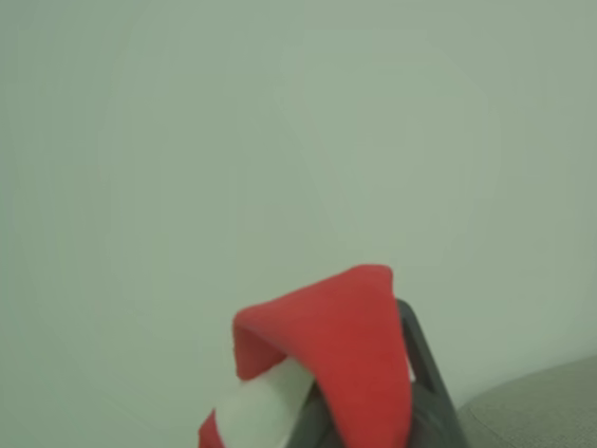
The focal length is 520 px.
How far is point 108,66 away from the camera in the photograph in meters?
0.490

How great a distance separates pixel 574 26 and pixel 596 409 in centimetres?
50.5

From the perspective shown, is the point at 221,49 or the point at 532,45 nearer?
the point at 221,49

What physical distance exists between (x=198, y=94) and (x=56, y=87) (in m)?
0.118

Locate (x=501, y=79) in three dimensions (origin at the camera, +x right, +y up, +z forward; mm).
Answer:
(256, 182, 639)

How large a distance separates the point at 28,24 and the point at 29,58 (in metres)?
0.026

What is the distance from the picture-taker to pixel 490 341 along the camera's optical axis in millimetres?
705

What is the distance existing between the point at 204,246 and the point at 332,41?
249 millimetres

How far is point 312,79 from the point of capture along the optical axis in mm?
556

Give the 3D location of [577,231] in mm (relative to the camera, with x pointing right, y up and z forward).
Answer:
(423, -8, 727)

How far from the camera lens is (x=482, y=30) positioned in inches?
24.27

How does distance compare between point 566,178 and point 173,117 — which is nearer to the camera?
point 173,117

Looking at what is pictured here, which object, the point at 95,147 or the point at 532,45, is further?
the point at 532,45

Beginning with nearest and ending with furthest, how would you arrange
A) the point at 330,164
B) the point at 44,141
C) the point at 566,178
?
the point at 44,141, the point at 330,164, the point at 566,178

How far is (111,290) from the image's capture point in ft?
1.702

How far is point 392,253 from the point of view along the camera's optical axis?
0.626 m

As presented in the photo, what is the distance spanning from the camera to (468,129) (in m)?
0.634

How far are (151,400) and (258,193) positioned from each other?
247 mm

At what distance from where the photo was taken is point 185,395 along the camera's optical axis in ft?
1.832

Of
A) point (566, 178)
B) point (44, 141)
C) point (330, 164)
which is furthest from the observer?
point (566, 178)

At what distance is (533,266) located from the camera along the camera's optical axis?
0.709 metres

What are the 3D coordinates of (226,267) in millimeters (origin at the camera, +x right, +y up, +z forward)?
(-73, -47, 556)

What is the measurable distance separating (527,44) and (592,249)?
13.02 inches
